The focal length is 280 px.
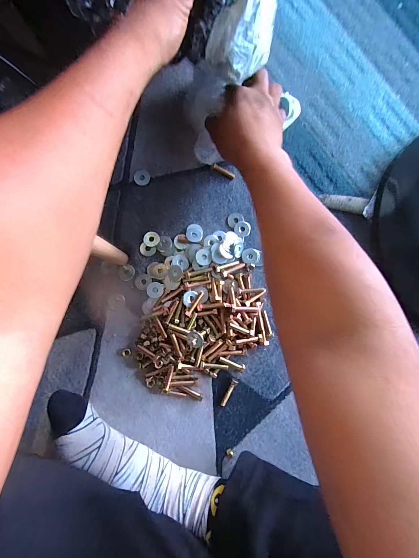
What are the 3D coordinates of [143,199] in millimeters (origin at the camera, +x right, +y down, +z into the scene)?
(-102, -124, 437)

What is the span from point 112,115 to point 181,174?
24.1cm

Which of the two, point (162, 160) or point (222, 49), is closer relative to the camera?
point (222, 49)

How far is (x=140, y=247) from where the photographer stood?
0.428 metres

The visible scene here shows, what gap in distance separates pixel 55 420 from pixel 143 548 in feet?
0.520

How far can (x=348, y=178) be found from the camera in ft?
1.439

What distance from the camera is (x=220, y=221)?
1.433ft

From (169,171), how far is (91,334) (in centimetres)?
27.5

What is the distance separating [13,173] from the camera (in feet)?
0.469

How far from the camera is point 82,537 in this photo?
0.253 metres

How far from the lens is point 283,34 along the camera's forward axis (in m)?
0.463

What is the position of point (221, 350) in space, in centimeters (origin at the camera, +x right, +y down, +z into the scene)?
(1.8, 10.2, 40.3)

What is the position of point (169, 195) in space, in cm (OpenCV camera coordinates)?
(-6.2, -13.1, 43.9)

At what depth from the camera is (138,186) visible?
0.440 metres

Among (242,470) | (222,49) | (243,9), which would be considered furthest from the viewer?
(242,470)

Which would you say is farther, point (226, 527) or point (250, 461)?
point (250, 461)

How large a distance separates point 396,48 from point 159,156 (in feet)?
1.396

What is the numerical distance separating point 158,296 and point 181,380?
0.414 feet

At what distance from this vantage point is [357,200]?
0.421m

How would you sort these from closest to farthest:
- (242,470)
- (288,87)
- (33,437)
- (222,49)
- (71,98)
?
1. (71,98)
2. (222,49)
3. (242,470)
4. (33,437)
5. (288,87)

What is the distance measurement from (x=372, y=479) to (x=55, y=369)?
404 millimetres

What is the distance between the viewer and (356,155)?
44.3 cm

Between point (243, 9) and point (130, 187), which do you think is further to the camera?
point (130, 187)
